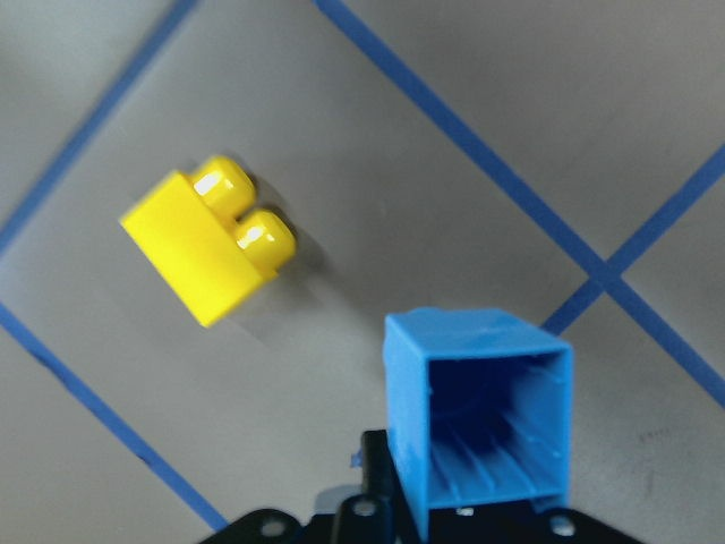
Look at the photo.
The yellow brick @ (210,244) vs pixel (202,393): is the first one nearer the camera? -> yes
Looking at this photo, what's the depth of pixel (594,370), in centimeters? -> 26.3
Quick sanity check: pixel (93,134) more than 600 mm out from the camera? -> no
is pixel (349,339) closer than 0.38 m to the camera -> yes
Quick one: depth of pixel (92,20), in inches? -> 10.4
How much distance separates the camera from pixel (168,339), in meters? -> 0.280
